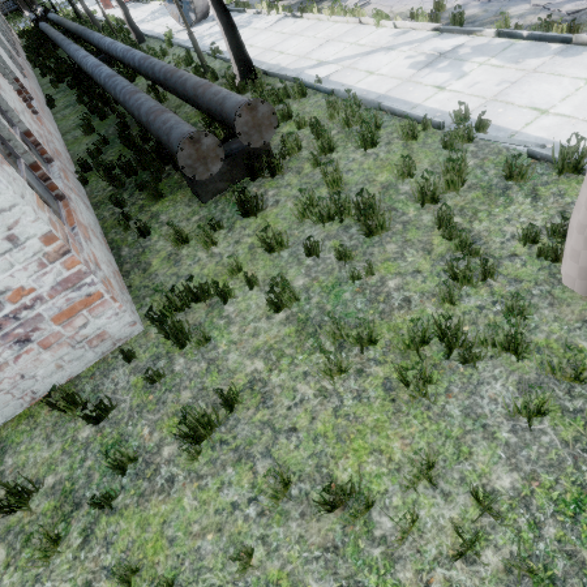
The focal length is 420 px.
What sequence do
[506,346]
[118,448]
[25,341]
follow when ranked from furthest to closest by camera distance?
1. [25,341]
2. [118,448]
3. [506,346]

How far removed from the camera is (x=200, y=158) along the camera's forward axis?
249 inches

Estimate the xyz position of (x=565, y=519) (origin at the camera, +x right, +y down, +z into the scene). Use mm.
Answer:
(1891, 1561, 2991)

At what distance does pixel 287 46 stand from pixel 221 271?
9.10 m

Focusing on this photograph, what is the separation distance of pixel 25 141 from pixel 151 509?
22.7 feet

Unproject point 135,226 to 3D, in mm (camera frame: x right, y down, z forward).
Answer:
(-2887, -1246, 7573)

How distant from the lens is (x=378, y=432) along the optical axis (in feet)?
12.4

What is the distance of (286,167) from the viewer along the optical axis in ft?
23.9

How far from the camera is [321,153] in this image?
7131mm

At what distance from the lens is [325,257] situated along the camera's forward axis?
546cm

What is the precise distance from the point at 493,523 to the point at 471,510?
158 mm

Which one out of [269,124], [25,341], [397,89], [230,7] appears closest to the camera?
[25,341]

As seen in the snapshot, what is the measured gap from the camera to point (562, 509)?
119 inches

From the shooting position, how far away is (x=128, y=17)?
17.7 metres

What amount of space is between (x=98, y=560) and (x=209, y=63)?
13.5 metres

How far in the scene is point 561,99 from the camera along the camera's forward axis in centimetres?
608

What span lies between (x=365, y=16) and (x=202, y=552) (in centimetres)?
1304

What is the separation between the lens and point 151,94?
12709 millimetres

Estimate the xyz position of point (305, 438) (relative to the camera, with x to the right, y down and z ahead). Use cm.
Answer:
(12, 133, 396)

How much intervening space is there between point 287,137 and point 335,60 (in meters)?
3.73

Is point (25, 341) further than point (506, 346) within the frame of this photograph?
Yes

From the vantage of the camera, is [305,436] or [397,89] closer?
[305,436]

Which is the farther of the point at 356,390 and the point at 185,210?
the point at 185,210
